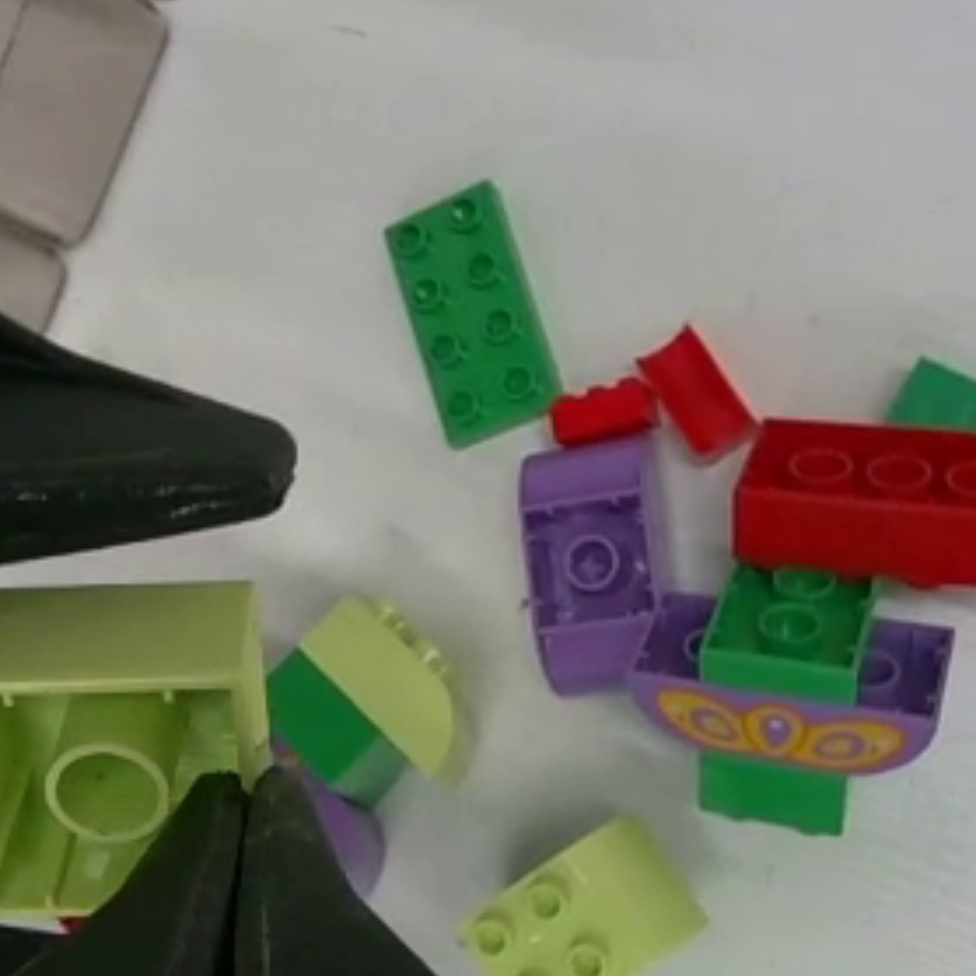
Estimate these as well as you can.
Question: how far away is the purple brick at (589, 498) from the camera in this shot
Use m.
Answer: 0.331

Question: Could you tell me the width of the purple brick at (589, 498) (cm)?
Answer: 3.1

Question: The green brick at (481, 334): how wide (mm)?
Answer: 32

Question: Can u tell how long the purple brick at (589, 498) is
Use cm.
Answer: 5.8

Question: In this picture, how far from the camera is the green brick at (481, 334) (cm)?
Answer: 35.8

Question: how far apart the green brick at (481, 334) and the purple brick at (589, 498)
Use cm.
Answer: 5.7

